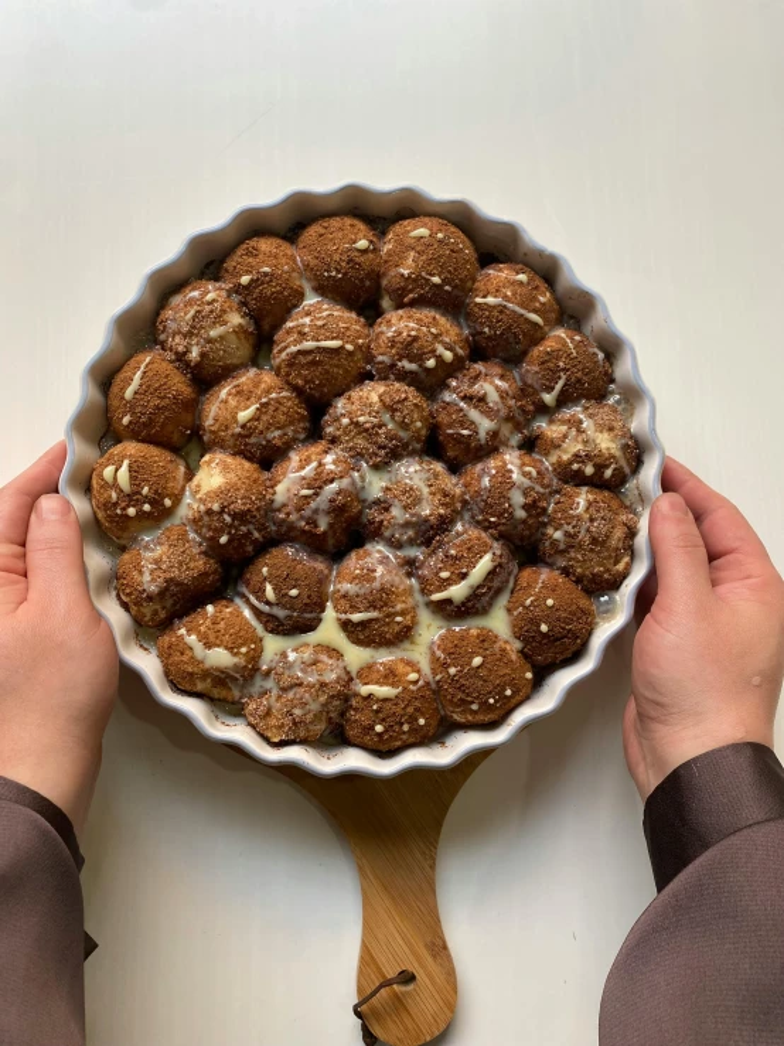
> From the camera's point of view, is point (x=218, y=765) more than 29 inches away? True or false?
False.
> In three-dimensional space, how far apart are the monkey bread ball at (x=316, y=497) and the white ceramic baking dish at (x=142, y=324), in inches? Number only.
4.8
> I'd like the distance from the camera to the white ceramic baking dish at (x=142, y=324). [inches] Number only.
21.0
> Does point (x=244, y=166) or the monkey bread ball at (x=316, y=497) sit farther from the camera?
point (x=244, y=166)
